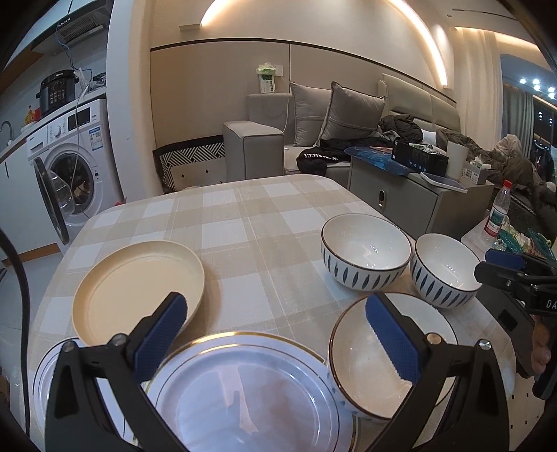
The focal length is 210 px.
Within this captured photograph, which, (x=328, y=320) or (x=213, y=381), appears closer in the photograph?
(x=213, y=381)

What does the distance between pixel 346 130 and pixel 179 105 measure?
1.147 meters

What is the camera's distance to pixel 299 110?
1.258 metres

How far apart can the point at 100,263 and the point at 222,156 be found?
1.410 meters

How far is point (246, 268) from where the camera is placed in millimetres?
290

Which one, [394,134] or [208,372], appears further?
[394,134]

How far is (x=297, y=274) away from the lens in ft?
0.919

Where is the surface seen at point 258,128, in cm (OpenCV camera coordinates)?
(-8.9, -49.1, 94.1)

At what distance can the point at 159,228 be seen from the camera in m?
0.374

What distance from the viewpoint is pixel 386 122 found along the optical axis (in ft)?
4.196

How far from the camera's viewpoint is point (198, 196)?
49.2 cm

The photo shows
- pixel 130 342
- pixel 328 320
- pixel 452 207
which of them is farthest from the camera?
pixel 452 207

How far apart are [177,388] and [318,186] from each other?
51.1cm

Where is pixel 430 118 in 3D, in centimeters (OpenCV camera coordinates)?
(175.5, -129.4, 172.1)

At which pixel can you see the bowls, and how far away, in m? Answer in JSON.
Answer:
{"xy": [366, 250], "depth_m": 0.282}

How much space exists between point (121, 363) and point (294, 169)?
38.52 inches

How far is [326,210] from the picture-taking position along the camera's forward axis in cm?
43.0

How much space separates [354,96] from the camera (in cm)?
105.5
